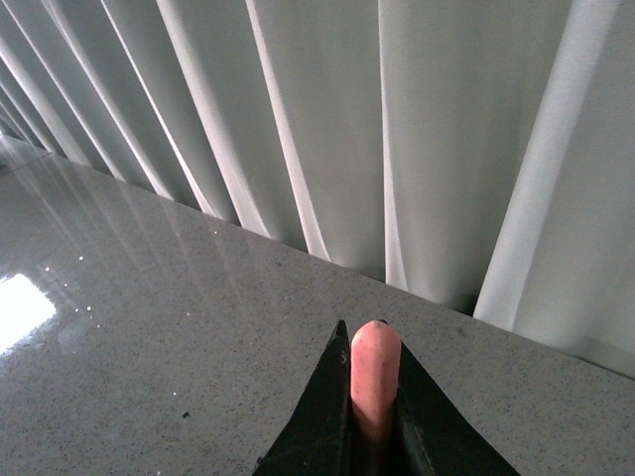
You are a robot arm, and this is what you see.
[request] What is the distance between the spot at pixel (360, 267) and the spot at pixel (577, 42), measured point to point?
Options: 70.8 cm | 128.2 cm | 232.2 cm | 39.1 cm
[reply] 39.1 cm
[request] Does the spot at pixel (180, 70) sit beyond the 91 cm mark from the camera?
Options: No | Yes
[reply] No
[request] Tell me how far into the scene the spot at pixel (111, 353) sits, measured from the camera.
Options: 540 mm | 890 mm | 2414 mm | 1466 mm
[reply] 540 mm
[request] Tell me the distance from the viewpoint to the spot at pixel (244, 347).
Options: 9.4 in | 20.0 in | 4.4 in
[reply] 20.0 in
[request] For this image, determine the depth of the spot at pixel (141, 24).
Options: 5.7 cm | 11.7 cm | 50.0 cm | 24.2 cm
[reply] 50.0 cm
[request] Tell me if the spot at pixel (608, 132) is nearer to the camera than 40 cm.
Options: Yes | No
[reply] Yes
